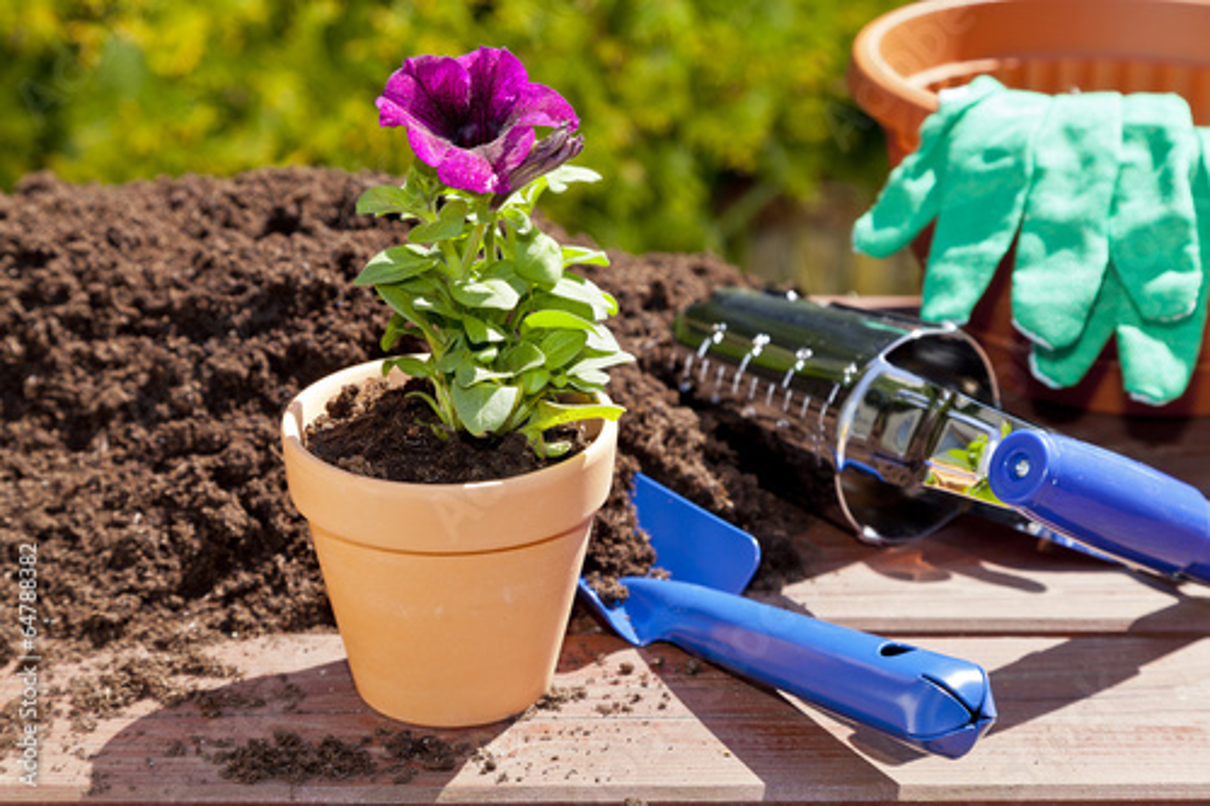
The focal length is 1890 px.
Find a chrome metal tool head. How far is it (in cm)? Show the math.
Pixel: (840, 393)
Endpoints: (690, 308), (964, 499)
Span in pixels = √((964 − 690)² + (499 − 308)²) = 334 px
Physical span ≈ 14.8 cm
Distance from the camera = focal length × physical span ÷ span in pixels = 1890 × 14.8 ÷ 334 = 83.7 cm
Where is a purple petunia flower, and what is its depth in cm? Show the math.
Pixel: (475, 117)
Endpoints: (381, 95), (577, 148)
Span in pixels = √((577 − 381)² + (148 − 95)²) = 203 px
Physical span ≈ 7.1 cm
Distance from the camera = focal length × physical span ÷ span in pixels = 1890 × 7.1 ÷ 203 = 66.1 cm
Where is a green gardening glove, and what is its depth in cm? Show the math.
Pixel: (1068, 219)
Endpoints: (1044, 344), (1090, 93)
Span in pixels = √((1090 − 1044)² + (344 − 93)²) = 255 px
Physical span ≈ 11.3 cm
Distance from the camera = focal length × physical span ÷ span in pixels = 1890 × 11.3 ÷ 255 = 83.8 cm
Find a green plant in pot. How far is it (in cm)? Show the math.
Pixel: (482, 383)
Endpoints: (444, 722), (497, 49)
Span in pixels = √((497 − 444)² + (722 − 49)²) = 675 px
Physical span ≈ 24.3 cm
Distance from the camera = focal length × physical span ÷ span in pixels = 1890 × 24.3 ÷ 675 = 68.0 cm
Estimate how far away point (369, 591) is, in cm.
68.5
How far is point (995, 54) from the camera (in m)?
1.039
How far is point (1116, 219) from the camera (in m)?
0.839
